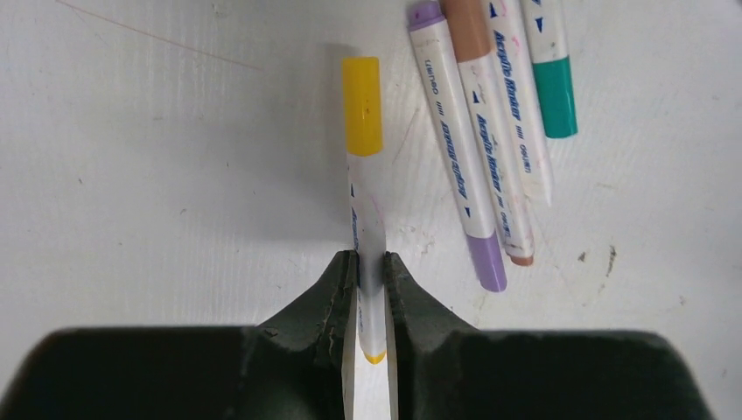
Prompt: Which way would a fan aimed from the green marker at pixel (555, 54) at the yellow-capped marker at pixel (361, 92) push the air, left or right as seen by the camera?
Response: left

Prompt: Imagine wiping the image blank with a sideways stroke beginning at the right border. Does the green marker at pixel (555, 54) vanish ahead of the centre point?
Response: yes

